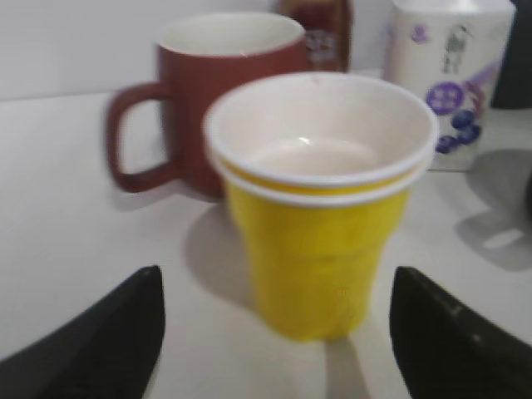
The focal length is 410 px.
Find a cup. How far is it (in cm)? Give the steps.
Location: (318, 154)
Endpoints: (254, 289), (346, 75)
Size in the image = √((346 − 254)² + (289 − 75)²) = 233 px
Real size ≈ 8.8 cm
Distance = focal length × real size / size in the image = 410 × 8.8 / 233 = 15.5 cm
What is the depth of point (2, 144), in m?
0.295
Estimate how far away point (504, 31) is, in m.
0.199
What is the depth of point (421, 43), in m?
0.204
